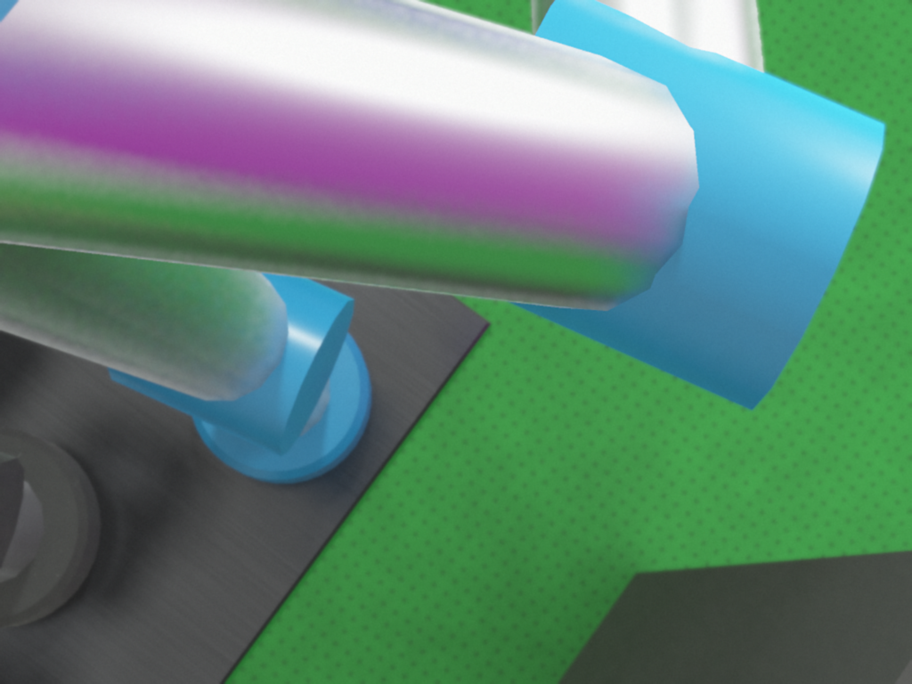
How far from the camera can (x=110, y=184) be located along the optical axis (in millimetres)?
223

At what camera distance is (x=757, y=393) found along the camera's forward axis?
0.329 m

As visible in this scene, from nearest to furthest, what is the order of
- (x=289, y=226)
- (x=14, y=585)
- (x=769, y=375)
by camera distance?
(x=289, y=226) → (x=769, y=375) → (x=14, y=585)

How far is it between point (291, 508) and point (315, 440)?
0.049m

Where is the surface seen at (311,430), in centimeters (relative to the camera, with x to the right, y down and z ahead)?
(-7.0, 4.3, 77.1)

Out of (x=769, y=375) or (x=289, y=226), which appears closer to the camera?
(x=289, y=226)

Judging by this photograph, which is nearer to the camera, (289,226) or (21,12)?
(21,12)

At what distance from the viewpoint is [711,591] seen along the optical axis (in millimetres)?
1135

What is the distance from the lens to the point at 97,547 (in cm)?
79.2

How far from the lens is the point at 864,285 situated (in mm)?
1782

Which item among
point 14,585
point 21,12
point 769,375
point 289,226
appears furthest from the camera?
point 14,585

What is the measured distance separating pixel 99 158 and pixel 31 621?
60.8 centimetres

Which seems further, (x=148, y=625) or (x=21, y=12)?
(x=148, y=625)

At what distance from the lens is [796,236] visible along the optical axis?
310 millimetres

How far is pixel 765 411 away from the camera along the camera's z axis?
1.761 m

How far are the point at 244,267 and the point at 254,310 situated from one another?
24.9 centimetres

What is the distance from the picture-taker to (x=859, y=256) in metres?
1.788

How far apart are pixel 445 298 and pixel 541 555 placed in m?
0.960

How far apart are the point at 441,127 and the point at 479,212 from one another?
0.062ft

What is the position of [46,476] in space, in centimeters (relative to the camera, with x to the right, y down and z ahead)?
(-19.8, 6.5, 76.8)

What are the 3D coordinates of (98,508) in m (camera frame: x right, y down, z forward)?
(-0.179, 0.083, 0.795)

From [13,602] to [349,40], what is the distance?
1.881ft

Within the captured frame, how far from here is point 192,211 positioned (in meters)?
0.235
